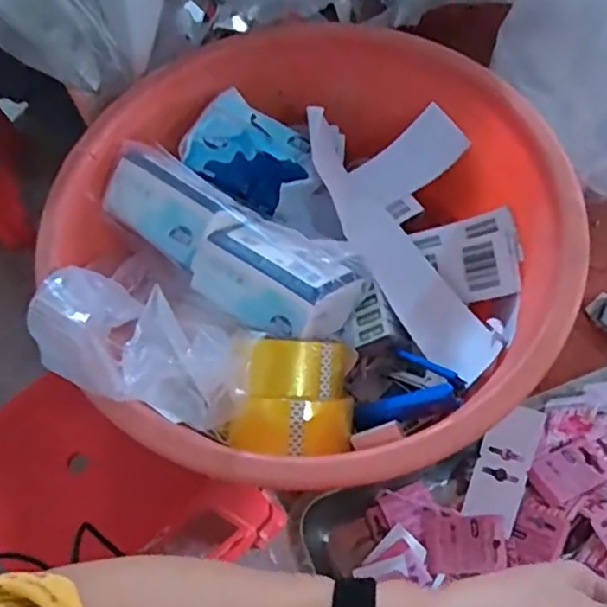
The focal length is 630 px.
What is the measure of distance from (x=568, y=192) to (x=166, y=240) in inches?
13.68

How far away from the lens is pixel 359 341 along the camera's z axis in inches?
23.00

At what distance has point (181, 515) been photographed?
883 millimetres

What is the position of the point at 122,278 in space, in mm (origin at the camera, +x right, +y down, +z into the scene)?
(-157, -21, 555)

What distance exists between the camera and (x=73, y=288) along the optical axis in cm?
46.2

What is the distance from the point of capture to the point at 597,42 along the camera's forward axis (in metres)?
0.605

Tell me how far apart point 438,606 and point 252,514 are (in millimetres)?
616

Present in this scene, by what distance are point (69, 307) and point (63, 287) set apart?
0.021m

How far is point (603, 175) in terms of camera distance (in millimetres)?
631

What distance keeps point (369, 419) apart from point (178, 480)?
0.467 m

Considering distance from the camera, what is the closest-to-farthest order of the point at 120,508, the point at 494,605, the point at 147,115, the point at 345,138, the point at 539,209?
the point at 494,605 < the point at 539,209 < the point at 147,115 < the point at 345,138 < the point at 120,508

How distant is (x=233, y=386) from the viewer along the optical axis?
49.0cm

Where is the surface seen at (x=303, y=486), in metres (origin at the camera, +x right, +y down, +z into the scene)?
(0.000, 0.129, 0.442)

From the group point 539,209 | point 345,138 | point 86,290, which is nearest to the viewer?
point 86,290

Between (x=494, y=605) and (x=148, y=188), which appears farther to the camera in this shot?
(x=148, y=188)

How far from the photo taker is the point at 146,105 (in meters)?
0.604

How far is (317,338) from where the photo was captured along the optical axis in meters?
0.531

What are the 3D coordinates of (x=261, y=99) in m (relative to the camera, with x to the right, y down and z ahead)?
(-0.044, -0.215, 0.670)

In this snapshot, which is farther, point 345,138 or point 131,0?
point 345,138

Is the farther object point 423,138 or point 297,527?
point 423,138

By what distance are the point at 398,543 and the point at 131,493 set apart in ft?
1.625

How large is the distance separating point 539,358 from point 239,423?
0.245 metres

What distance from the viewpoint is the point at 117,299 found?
0.496m
